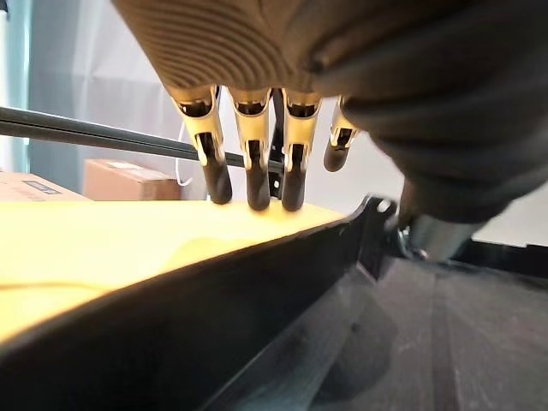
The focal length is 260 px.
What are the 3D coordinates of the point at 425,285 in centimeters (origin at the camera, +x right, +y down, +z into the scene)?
(9.4, 4.7, 16.7)

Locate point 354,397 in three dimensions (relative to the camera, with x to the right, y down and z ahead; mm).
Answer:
(27, 66, 92)

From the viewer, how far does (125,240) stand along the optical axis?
7.4cm

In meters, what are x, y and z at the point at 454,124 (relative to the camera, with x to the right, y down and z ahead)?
(0.029, -0.015, 0.043)

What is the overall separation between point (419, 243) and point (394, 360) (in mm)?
60

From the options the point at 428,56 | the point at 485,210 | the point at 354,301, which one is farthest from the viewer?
the point at 354,301

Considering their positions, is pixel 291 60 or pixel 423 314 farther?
pixel 423 314

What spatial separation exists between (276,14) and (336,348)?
0.116 meters

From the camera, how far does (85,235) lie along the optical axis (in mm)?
73

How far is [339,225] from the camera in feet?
0.551

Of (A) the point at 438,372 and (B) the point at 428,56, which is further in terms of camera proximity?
(A) the point at 438,372

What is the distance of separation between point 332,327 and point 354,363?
0.073 ft

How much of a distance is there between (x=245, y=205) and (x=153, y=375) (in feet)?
0.301

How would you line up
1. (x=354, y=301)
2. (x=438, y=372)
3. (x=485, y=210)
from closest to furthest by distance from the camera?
(x=485, y=210), (x=438, y=372), (x=354, y=301)

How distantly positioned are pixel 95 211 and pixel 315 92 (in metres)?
0.078

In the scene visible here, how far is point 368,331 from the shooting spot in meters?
0.124

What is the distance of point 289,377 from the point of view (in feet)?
0.302

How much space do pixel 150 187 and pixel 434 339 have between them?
0.954m

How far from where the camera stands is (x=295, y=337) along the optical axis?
0.110 m

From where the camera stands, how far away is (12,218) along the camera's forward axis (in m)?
0.079

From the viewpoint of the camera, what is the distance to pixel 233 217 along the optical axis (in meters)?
0.122

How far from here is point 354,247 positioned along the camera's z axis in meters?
0.186

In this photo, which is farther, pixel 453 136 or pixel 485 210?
pixel 485 210
